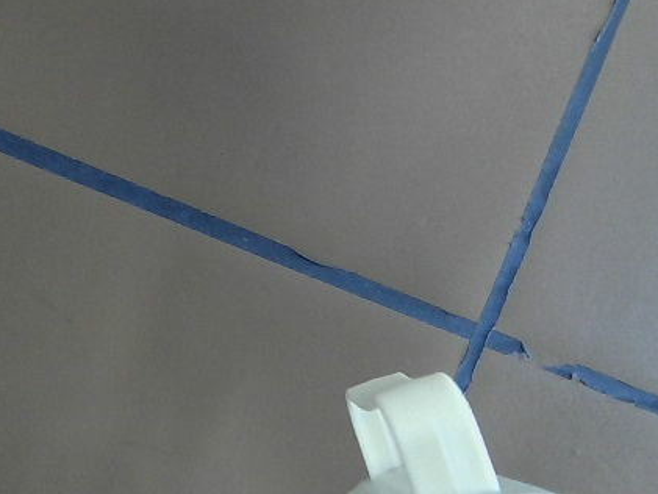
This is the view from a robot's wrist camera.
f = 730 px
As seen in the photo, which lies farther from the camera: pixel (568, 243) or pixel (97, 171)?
Pixel (568, 243).
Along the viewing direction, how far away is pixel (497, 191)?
38.1 cm.
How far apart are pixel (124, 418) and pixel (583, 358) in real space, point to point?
24.5 cm.
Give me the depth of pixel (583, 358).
39.9 cm.
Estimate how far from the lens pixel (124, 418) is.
34.8 cm.
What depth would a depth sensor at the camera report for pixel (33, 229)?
33.5 cm.
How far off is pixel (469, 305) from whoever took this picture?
38.3 cm.
